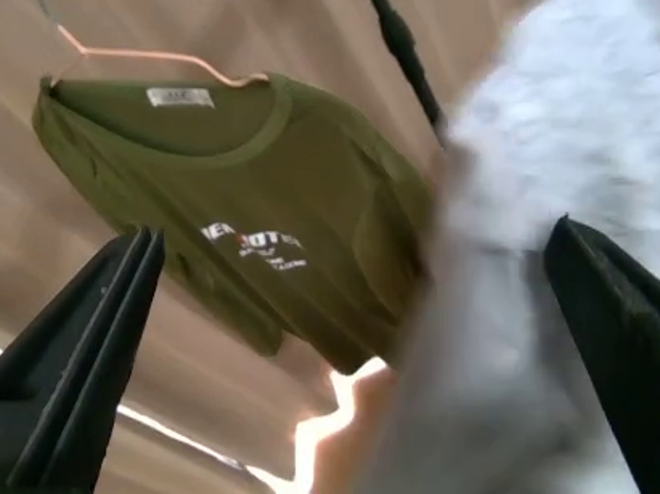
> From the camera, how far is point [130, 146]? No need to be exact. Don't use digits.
five hundred thirty-eight millimetres
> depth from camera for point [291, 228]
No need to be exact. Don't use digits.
six hundred three millimetres
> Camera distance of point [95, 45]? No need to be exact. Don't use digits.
six hundred eighty-two millimetres
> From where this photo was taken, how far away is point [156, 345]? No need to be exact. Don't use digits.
nine hundred eight millimetres
